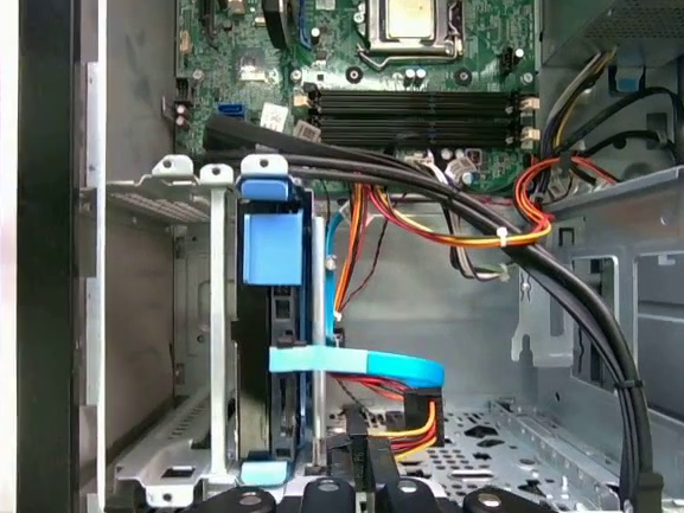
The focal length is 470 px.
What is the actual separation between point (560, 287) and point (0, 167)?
371mm

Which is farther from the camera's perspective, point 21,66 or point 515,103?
point 515,103

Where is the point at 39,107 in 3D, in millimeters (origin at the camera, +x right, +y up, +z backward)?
(-103, 51, -157)

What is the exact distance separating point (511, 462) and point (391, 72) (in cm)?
25.2

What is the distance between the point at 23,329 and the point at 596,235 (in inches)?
10.55

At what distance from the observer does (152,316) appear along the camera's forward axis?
276 millimetres

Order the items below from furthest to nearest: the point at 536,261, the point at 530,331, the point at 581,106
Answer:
the point at 581,106
the point at 530,331
the point at 536,261

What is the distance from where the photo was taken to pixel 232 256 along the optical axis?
0.608ft

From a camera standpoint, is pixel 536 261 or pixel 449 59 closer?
pixel 536 261

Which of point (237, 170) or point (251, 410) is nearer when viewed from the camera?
point (251, 410)

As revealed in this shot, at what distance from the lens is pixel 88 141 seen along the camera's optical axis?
164 millimetres

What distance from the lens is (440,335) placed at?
0.334m

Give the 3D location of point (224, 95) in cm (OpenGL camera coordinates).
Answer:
(-8.0, 10.9, -31.8)

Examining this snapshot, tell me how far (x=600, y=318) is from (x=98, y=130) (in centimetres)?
22.1

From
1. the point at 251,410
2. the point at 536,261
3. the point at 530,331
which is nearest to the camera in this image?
the point at 251,410

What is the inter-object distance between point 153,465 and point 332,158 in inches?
6.57

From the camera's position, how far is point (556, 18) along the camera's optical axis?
0.319 m

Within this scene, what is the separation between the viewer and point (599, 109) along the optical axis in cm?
33.7

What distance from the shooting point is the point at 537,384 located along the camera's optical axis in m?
0.328

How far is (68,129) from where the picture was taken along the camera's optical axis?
157 mm

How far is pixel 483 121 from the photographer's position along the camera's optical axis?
0.322 m

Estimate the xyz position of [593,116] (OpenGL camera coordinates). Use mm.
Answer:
(177, 99, -335)

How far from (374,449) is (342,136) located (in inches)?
8.79
